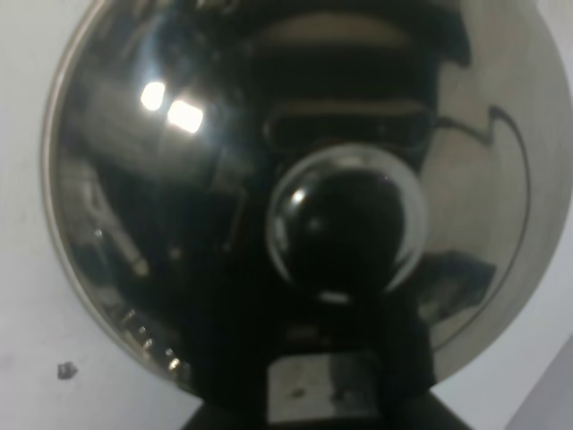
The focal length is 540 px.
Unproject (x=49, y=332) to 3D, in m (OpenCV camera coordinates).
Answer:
(-0.094, 0.046, 0.216)

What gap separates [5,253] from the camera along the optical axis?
0.191m

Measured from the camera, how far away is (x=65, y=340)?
0.222 metres

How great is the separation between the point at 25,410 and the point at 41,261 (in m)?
0.076

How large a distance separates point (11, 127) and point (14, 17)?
0.111ft

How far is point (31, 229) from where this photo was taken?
0.193m

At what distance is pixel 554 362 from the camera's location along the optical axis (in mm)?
391

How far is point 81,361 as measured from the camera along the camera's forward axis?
23.1 cm

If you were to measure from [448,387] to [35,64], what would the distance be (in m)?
0.301

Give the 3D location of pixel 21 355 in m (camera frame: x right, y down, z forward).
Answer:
(-0.105, 0.055, 0.216)

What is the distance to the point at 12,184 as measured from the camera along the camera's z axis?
0.598 ft

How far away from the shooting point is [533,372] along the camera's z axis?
38.7cm

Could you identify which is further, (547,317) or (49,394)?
(547,317)

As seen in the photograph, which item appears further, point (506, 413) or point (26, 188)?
point (506, 413)

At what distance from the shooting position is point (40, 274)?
0.202 meters

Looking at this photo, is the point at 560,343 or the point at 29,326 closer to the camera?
the point at 29,326

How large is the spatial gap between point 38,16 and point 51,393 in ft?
0.507

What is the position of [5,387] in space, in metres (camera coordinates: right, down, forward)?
(-0.114, 0.069, 0.223)

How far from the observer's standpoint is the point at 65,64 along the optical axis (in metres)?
0.170

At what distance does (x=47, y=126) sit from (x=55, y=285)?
0.210 feet
